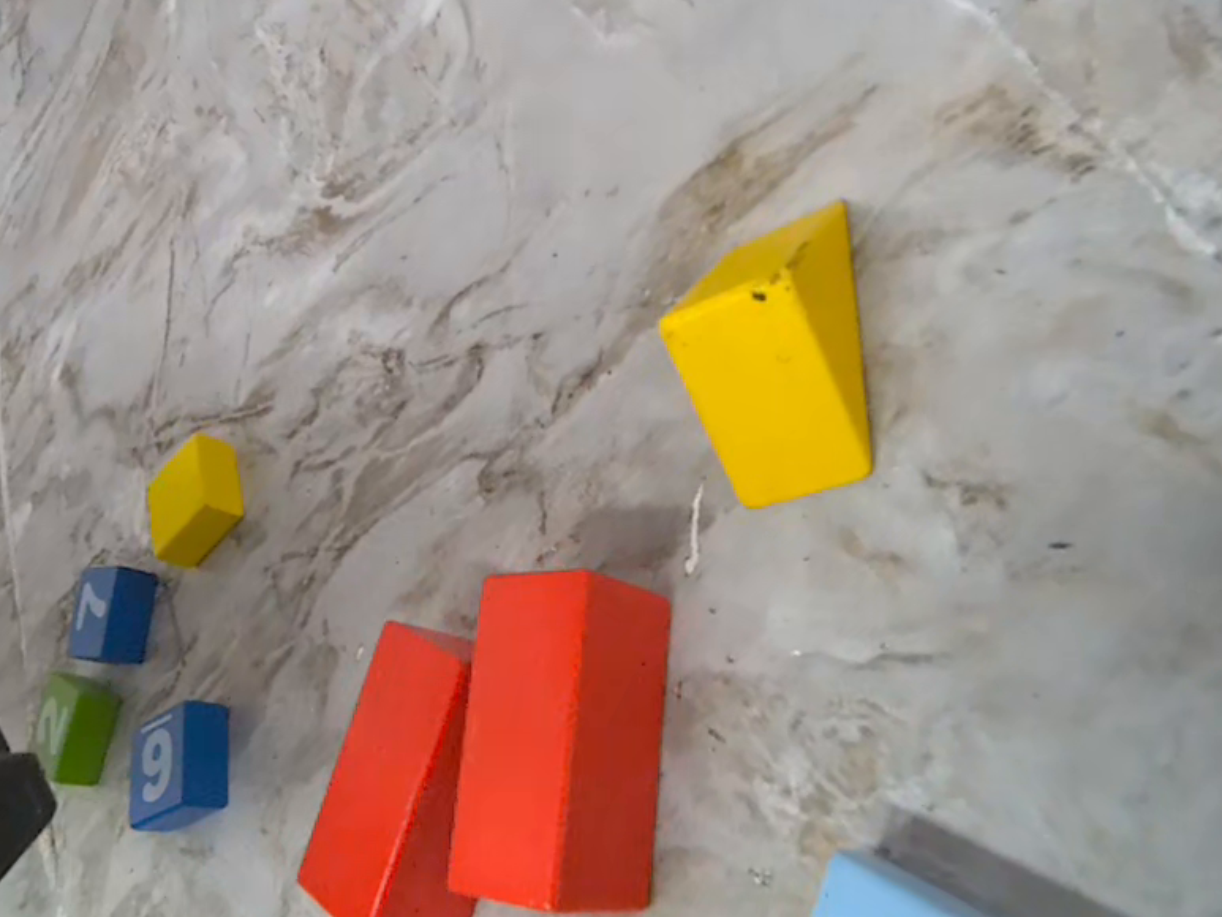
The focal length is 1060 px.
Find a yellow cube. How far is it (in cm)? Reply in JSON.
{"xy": [765, 350], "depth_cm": 20.0}
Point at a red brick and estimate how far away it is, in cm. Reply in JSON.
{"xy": [566, 720], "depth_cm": 20.1}
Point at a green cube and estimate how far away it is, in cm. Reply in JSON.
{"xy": [81, 705], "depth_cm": 36.5}
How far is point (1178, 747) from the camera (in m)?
0.160
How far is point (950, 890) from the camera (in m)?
0.177
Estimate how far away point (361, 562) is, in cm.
30.3
